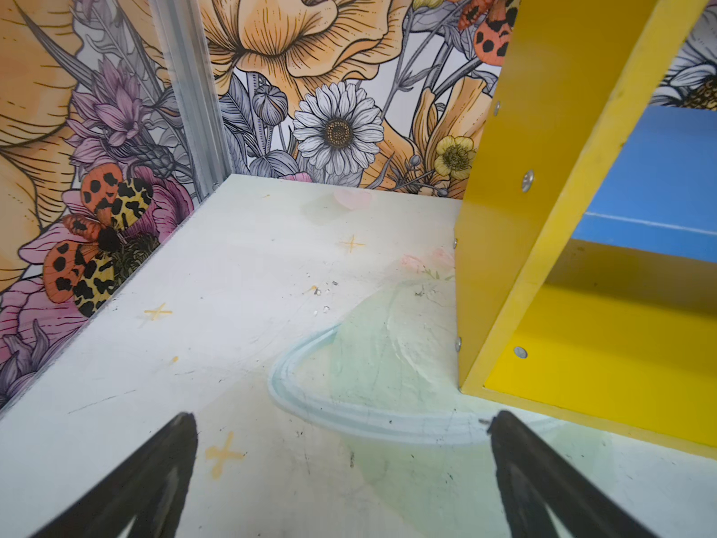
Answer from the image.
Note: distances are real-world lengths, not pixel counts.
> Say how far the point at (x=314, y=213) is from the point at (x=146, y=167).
roughly 20 cm
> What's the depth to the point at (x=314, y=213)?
roughly 38 cm
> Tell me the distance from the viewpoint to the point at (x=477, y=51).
roughly 35 cm
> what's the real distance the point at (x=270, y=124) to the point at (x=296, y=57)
roughly 9 cm
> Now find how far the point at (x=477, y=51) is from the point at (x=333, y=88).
roughly 18 cm
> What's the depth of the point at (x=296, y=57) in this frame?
roughly 37 cm
